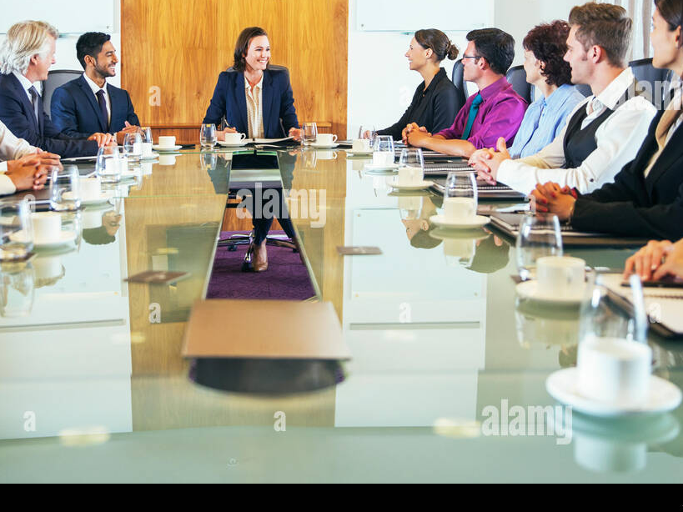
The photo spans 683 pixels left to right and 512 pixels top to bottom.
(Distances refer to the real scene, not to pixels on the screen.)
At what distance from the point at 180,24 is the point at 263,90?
41.3 inches

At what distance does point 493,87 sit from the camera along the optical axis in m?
4.59

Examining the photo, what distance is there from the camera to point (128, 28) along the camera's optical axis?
6.21 meters

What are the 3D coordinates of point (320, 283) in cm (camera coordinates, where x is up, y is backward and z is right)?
(-5, -156, -4)

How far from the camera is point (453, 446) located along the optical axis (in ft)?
2.85

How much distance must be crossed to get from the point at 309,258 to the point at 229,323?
0.58 meters

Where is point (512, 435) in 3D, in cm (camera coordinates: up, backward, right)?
(-18, -89, 17)

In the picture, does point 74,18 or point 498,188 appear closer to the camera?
point 498,188

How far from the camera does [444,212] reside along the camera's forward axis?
2.18m

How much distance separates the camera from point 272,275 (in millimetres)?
5259

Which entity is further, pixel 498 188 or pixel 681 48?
pixel 498 188

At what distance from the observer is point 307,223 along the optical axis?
7.24 feet

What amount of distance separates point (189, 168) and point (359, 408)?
274cm

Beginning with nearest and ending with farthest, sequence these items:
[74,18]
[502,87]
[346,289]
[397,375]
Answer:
[397,375]
[346,289]
[502,87]
[74,18]

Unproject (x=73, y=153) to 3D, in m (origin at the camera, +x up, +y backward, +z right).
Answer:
(0.53, -4.37, -1.38)

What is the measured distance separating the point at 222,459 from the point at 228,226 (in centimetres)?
585

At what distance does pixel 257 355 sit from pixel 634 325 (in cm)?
45

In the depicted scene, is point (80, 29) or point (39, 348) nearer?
point (39, 348)

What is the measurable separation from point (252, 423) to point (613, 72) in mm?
2494

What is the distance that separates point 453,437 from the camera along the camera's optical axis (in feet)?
2.91

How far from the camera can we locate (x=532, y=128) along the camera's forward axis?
155 inches

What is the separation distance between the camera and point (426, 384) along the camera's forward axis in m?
1.04
